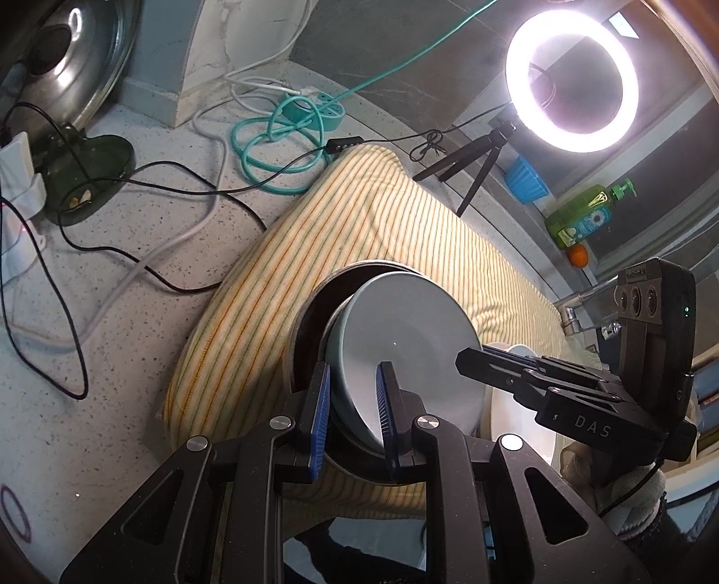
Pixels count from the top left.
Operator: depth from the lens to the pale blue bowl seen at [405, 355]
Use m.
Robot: Approx. 0.172 m.
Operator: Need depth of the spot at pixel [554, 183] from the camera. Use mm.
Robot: Approx. 553 mm.
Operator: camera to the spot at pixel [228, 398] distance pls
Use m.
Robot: Approx. 0.169 m.
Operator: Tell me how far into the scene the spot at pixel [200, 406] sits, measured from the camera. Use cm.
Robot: Approx. 15.5 cm.
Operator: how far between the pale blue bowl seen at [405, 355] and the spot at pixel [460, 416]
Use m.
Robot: Approx. 0.054 m.
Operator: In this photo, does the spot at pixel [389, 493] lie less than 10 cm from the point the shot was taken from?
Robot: Nope.
